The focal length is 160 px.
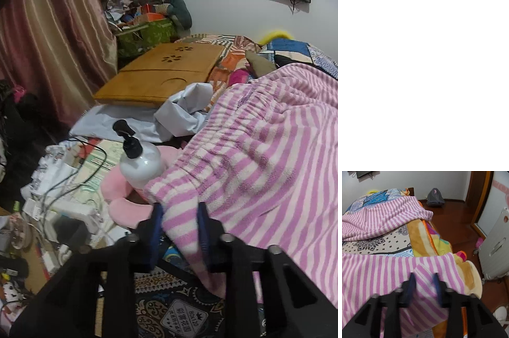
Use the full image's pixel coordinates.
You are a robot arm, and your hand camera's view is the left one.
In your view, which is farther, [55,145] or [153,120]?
[55,145]

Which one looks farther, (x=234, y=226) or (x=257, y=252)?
(x=234, y=226)

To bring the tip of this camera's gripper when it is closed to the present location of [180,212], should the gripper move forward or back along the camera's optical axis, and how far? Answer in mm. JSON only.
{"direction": "back", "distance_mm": 31}

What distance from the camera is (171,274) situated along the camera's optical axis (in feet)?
0.32

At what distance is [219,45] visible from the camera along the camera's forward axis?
1.784ft

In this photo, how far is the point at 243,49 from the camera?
629mm

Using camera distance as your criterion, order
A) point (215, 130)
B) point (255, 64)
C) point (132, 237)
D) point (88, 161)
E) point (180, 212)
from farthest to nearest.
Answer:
point (88, 161) > point (255, 64) > point (215, 130) > point (180, 212) > point (132, 237)

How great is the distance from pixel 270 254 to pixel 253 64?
0.40 meters

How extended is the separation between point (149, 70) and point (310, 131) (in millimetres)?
497

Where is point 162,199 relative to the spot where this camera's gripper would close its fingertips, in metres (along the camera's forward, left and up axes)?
(-0.025, 0.013, 0.014)

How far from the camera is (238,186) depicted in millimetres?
101

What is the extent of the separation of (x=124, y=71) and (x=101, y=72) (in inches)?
36.41

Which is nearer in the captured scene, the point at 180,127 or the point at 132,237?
the point at 132,237

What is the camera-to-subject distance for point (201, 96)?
300 mm

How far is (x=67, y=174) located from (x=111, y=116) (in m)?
0.23

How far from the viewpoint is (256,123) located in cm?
12.0

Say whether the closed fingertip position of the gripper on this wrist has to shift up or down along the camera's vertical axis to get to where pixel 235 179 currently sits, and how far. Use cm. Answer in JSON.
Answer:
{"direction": "up", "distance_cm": 2.7}

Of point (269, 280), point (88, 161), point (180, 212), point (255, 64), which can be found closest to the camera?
point (269, 280)

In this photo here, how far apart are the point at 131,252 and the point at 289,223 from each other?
0.319 ft

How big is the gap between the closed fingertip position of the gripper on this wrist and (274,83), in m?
0.20

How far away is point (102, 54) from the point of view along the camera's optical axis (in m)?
1.05

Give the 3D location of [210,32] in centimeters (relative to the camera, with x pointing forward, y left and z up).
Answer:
(107.3, -36.8, 130.9)

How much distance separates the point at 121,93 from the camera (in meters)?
0.41

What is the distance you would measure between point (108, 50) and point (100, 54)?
7.7cm

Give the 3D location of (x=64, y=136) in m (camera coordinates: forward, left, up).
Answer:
(1.100, 0.869, 0.263)

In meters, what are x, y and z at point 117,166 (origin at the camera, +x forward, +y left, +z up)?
(0.337, 0.112, 0.005)

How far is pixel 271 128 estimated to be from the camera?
112 millimetres
